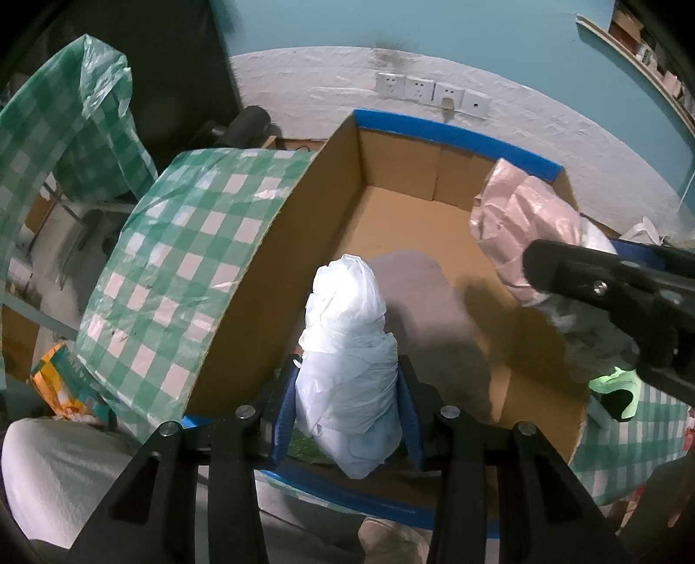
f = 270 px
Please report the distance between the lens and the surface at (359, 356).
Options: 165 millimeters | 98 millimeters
98 millimeters

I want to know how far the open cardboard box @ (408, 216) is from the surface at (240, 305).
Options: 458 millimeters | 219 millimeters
219 millimeters

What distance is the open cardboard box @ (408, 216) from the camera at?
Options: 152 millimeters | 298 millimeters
298 millimeters

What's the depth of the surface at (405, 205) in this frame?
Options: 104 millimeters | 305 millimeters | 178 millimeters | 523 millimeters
305 millimeters

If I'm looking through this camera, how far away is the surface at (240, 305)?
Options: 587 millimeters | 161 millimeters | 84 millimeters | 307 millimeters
161 millimeters

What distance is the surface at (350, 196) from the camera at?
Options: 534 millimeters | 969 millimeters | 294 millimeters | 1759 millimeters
294 millimeters

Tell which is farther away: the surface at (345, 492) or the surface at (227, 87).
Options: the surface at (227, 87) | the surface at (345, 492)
the surface at (227, 87)

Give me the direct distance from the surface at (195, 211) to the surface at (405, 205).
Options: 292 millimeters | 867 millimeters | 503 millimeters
292 millimeters

